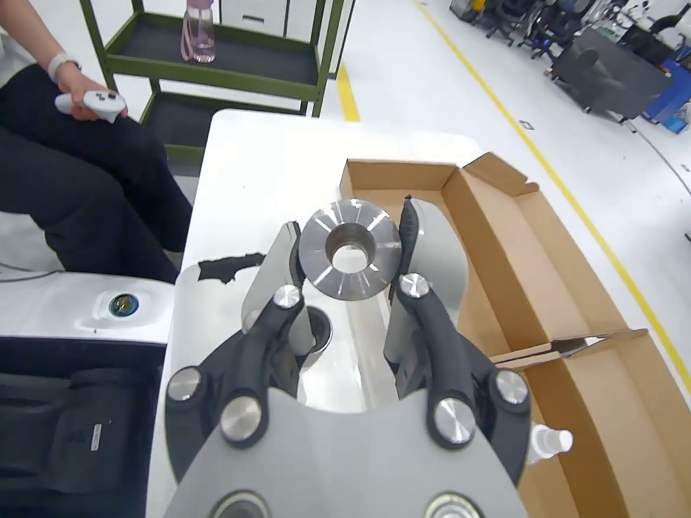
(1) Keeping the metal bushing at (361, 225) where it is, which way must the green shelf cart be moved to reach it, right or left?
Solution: right
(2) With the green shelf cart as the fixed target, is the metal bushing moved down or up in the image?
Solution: up
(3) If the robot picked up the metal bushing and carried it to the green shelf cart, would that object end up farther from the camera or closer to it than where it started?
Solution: farther
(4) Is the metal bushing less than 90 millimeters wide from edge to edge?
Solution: Yes
